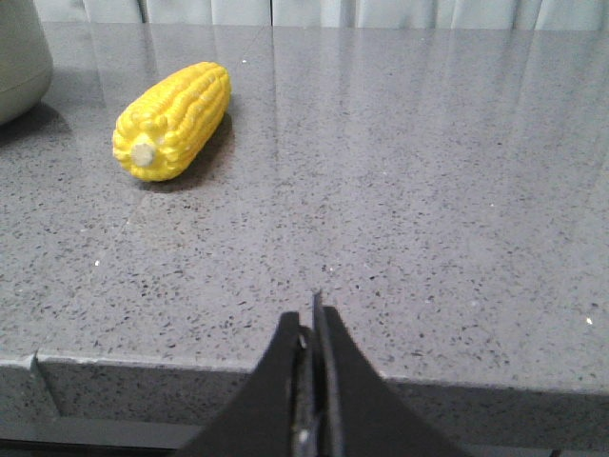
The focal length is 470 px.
Give the two-axis move, ignoring depth, that centers the gripper on the corn. In inches, please. Format: JSON Count right and up as positive. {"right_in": -3.1, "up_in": 1.1}
I need the approach-axis distance from the fingertips to the corn. In inches, please. Format: JSON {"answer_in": 7.0}
